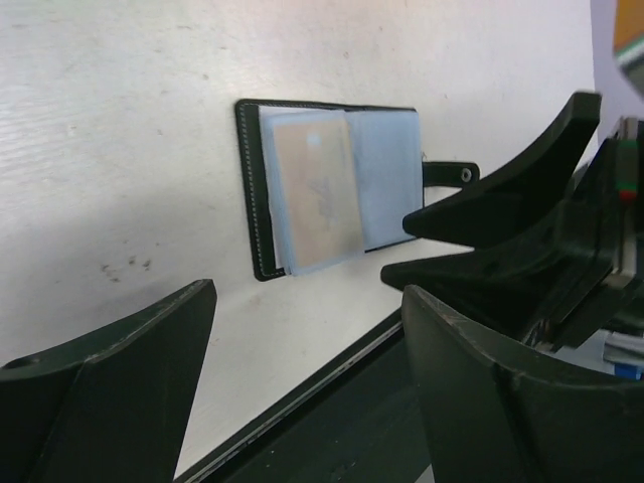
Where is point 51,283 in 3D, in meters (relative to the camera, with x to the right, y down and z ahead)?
(-0.116, 0.016, 0.170)

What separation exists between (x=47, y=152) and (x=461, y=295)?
20.1 cm

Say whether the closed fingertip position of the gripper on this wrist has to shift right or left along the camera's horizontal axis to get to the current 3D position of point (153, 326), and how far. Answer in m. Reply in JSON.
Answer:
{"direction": "left", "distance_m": 0.037}

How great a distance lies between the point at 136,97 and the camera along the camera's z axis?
18.6 cm

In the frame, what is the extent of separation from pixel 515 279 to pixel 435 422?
83 millimetres

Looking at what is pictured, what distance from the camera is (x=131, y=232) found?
189mm

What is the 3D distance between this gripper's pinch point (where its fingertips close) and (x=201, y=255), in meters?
0.09

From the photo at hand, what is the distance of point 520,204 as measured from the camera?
204mm

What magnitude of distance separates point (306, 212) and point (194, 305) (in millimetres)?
130

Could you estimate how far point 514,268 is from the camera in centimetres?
15.8

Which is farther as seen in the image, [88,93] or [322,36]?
[322,36]

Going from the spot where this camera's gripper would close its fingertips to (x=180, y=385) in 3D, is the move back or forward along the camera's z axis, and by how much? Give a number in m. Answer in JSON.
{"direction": "back", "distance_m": 0.033}

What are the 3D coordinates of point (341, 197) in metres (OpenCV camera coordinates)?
(0.014, -0.032, 0.260)

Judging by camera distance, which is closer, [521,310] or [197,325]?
[197,325]

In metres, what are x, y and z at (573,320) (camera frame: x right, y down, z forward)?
(0.109, 0.032, 0.169)

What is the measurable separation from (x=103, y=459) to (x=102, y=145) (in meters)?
0.14

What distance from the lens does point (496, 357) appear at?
7.9 cm

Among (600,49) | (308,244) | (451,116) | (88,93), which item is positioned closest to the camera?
(88,93)

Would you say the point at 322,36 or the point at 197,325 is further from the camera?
the point at 322,36

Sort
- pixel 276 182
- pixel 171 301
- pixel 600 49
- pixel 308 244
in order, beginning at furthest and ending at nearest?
pixel 600 49 > pixel 308 244 > pixel 276 182 > pixel 171 301

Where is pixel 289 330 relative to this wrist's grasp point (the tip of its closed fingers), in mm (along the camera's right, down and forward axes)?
(-14, 37, 103)

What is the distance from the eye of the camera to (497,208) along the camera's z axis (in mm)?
212

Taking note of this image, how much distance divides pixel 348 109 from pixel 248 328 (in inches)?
6.25

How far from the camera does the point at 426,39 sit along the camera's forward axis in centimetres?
31.8

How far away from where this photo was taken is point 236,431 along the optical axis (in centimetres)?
23.4

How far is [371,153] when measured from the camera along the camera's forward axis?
27.4 centimetres

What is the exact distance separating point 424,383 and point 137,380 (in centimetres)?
7.9
